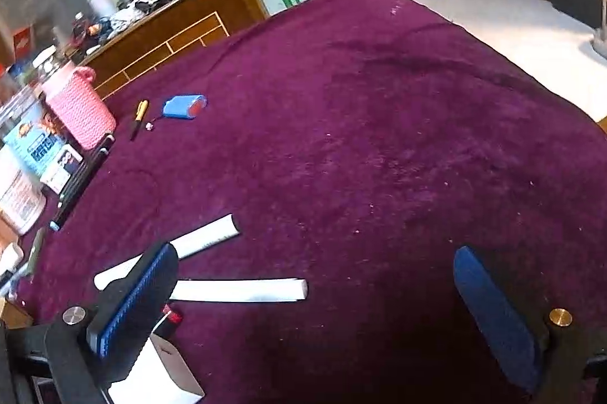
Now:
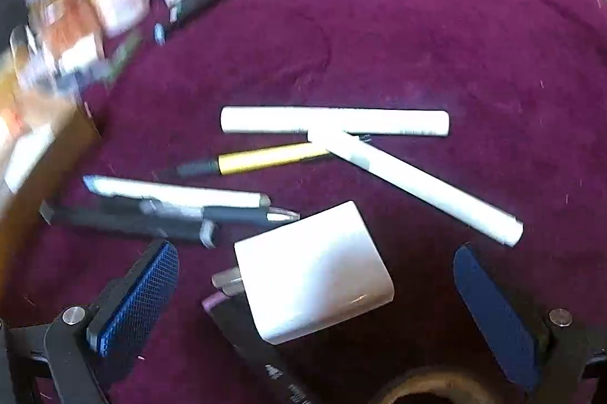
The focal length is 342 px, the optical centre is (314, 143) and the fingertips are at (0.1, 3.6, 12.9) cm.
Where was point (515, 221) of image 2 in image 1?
[298, 280]
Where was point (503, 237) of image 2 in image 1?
[292, 296]
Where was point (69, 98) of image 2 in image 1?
[7, 294]
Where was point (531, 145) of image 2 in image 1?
[316, 201]
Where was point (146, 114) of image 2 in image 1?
[57, 293]
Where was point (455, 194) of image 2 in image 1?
[240, 285]
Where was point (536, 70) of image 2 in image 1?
[324, 125]
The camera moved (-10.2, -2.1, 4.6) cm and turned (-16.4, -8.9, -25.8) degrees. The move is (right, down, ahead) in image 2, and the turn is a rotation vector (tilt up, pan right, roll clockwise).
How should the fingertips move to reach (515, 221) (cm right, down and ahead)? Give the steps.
Same point in image 1: (298, 280)
Lens distortion: too large to triangulate
Depth ~ 14.7 cm
Right of the camera ~ 10.0 cm
Down from the camera ~ 3.9 cm
From the fingertips = (right, down, depth) - fingertips = (10.0, 3.9, 14.7) - (0.1, 3.6, 12.9) = (9.9, 0.3, 1.8) cm
Would the fingertips close on that exact spot? no
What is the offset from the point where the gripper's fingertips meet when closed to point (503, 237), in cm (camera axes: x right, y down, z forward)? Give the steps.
Same point in image 1: (292, 296)
Lens distortion: too large to triangulate
Depth ~ 14.4 cm
Right of the camera ~ 9.2 cm
Down from the camera ~ 4.6 cm
From the fingertips = (right, down, depth) - fingertips = (9.2, 4.6, 14.4) - (0.1, 3.6, 12.9) = (9.1, 1.0, 1.5) cm
Would the fingertips close on that exact spot? no
